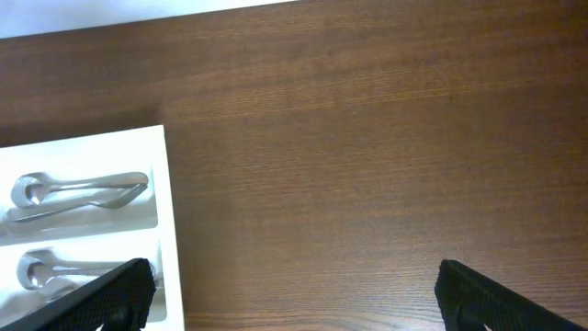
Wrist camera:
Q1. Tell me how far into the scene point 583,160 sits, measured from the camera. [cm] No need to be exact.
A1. Maybe 35 centimetres.

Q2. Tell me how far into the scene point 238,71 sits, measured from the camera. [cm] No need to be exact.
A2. Maybe 39 centimetres.

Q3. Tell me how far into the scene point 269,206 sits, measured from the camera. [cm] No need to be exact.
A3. Maybe 37 centimetres.

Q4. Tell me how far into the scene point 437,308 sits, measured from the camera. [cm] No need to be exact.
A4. Maybe 35 centimetres.

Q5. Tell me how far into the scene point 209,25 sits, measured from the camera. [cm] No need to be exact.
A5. Maybe 40 centimetres.

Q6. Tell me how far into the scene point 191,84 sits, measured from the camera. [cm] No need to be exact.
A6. Maybe 40 centimetres.

